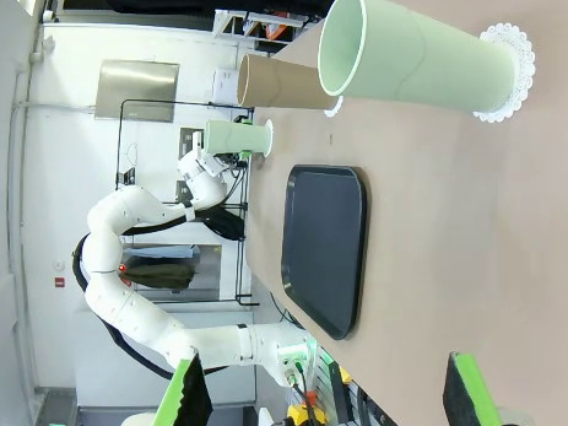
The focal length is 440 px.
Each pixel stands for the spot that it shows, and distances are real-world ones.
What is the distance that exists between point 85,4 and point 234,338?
14.229 feet

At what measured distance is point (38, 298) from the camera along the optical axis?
4033 mm

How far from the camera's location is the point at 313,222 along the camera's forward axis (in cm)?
79.9

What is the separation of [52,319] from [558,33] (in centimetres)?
476.6

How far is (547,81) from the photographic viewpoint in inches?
12.30

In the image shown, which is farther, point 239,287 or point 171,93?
point 239,287

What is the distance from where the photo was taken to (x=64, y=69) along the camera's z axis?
13.062 feet

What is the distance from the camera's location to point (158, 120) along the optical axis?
14.046 feet

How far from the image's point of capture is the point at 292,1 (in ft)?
8.001

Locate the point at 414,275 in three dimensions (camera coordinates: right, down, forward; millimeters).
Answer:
(149, 71, 495)

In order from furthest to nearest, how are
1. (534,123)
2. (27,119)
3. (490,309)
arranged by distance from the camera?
(27,119)
(490,309)
(534,123)

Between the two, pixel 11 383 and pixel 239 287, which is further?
pixel 239 287

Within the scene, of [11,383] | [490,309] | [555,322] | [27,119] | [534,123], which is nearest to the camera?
[555,322]

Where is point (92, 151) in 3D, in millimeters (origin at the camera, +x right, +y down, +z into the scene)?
(-1893, -622, 4120)

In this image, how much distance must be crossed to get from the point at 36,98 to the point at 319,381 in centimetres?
415.1

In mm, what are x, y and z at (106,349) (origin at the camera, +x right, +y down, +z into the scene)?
(-1859, 1373, 4218)

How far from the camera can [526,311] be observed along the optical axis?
32.8cm

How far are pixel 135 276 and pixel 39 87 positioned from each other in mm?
2149

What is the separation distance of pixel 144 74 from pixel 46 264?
6.988 ft

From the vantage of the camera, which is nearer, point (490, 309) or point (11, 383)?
point (490, 309)

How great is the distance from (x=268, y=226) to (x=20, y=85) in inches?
150.03

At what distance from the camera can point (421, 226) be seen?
48.6cm

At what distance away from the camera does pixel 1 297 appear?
334.5 cm
